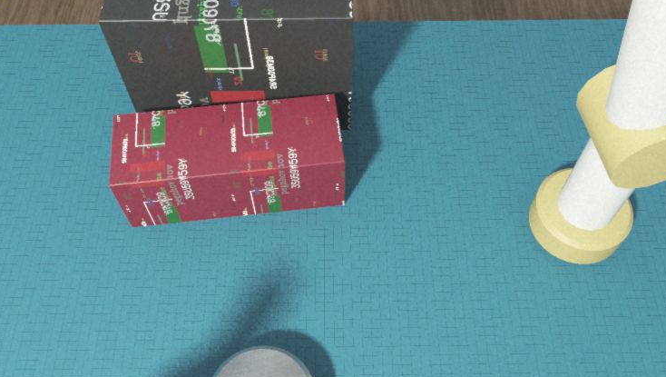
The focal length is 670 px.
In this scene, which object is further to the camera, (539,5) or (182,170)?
(539,5)

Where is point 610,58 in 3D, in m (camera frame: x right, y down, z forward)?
(0.302, -0.141, 0.729)

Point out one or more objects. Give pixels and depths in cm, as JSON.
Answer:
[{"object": "box", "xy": [230, 42], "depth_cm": 57.3}]

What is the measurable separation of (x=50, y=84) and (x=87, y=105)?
53 millimetres

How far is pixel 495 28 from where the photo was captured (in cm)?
75.4

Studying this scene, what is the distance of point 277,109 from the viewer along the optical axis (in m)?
0.601

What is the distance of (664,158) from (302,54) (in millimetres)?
301

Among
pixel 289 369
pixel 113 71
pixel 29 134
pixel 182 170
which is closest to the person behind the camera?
pixel 289 369

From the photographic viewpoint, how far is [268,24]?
1.824 feet

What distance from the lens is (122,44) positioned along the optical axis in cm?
57.3

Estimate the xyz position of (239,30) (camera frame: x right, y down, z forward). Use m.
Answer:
(-0.078, -0.132, 0.561)

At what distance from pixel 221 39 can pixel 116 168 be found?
0.464ft

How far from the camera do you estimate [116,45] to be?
57.5 centimetres

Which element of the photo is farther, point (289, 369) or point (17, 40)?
point (17, 40)

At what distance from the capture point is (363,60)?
2.396ft

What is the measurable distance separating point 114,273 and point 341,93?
26.5 cm

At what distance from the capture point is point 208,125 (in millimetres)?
592

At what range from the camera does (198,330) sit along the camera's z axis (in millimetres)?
572
